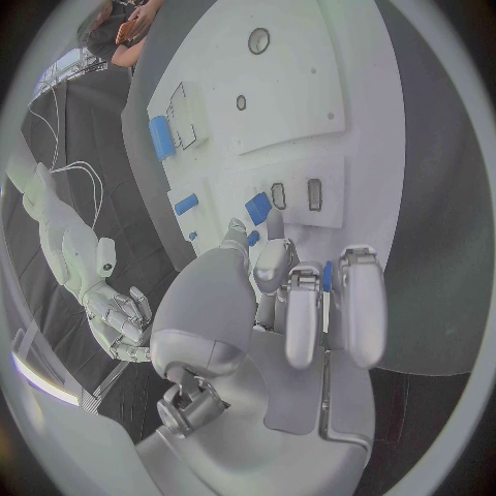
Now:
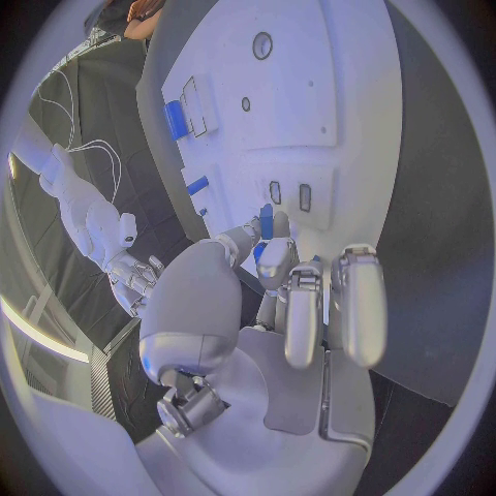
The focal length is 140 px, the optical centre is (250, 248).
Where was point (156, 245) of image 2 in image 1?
[143, 281]
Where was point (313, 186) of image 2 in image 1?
[324, 180]
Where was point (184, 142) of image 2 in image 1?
[170, 160]
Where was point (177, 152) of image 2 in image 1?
[162, 174]
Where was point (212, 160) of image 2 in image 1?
[201, 175]
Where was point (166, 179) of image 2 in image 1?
[152, 207]
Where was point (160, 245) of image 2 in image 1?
[147, 281]
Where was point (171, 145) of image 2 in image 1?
[156, 168]
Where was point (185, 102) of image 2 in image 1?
[172, 115]
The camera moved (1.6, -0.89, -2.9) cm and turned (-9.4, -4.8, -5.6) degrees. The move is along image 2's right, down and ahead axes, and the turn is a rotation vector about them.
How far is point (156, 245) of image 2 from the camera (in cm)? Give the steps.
Same point in image 1: (143, 281)
Lens distortion: too large to triangulate
Estimated depth: about 100.2 cm
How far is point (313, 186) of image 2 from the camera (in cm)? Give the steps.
Same point in image 1: (324, 180)
Lens distortion: too large to triangulate
Estimated depth: about 11.7 cm
